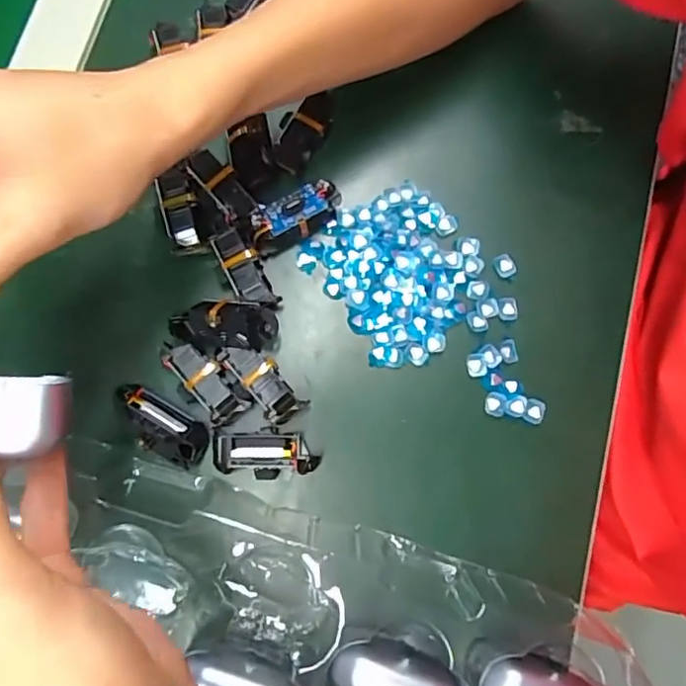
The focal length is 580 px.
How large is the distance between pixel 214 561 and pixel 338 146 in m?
0.241

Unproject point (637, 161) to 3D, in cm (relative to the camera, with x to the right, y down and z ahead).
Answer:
(17.3, -10.7, 34.5)

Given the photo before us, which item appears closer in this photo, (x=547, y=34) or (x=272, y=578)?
(x=272, y=578)

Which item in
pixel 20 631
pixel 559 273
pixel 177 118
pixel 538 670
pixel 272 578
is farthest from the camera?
pixel 559 273

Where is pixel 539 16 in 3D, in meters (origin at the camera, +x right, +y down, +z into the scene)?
(0.120, -0.201, 0.355)

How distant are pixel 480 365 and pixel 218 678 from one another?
7.86 inches

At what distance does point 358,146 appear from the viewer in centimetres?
34.1

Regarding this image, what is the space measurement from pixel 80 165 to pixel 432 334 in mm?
196

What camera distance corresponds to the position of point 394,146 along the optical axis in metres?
0.343

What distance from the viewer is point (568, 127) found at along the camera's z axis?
0.351 m

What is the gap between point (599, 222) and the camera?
0.338 m

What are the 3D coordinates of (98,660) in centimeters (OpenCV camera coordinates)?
(-7.1, 9.2, 16.8)

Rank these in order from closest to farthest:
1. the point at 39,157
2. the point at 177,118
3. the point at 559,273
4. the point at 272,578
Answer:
1. the point at 39,157
2. the point at 177,118
3. the point at 272,578
4. the point at 559,273

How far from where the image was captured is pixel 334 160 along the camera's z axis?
339mm

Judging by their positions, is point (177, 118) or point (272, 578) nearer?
point (177, 118)

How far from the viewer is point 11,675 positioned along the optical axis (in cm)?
15.6

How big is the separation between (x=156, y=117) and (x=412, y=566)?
0.785 feet

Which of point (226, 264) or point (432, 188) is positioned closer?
point (226, 264)

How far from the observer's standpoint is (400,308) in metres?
0.319

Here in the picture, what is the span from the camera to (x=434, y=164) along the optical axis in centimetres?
34.1

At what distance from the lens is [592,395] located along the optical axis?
1.076 feet

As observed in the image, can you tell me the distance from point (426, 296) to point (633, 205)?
13.5 centimetres

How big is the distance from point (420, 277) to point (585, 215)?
0.344 feet
